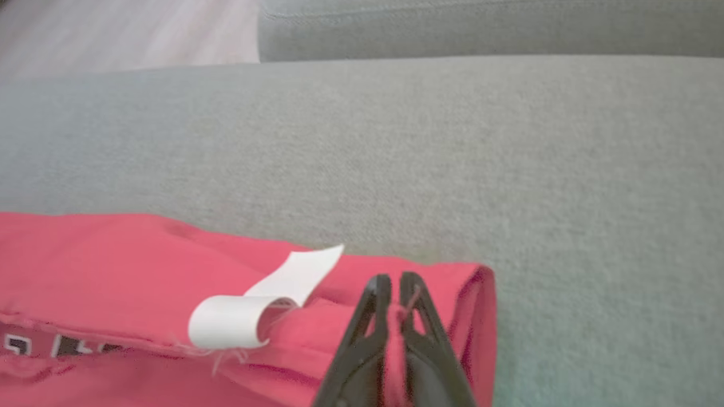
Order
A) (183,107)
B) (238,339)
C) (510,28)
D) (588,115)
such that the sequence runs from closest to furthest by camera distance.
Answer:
(238,339)
(588,115)
(183,107)
(510,28)

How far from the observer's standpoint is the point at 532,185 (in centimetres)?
19.7

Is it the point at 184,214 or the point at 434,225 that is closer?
the point at 434,225

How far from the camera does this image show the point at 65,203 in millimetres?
288

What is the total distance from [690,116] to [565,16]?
0.635ft

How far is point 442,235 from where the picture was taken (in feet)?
0.628

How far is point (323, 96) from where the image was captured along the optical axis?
0.968 ft

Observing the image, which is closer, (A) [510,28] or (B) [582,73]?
(B) [582,73]

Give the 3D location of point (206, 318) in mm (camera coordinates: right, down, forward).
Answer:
(-44, 33, 111)

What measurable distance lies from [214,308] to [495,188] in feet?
0.483

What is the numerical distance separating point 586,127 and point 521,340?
0.432ft

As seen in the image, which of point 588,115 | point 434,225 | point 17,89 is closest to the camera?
point 434,225

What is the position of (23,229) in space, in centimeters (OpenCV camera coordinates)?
(-20.4, 1.6, 24.5)

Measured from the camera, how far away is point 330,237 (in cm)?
20.7

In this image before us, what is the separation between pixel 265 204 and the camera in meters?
0.234

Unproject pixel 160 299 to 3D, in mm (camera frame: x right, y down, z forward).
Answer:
(-81, 39, 159)

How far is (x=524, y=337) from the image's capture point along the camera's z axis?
0.153 m

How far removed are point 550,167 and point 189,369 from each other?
0.670 feet

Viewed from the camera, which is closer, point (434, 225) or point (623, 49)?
point (434, 225)

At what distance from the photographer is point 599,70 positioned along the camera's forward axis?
0.830ft

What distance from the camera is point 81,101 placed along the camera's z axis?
38.7 centimetres

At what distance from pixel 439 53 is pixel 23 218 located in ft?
1.195

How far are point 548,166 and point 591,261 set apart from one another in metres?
0.059
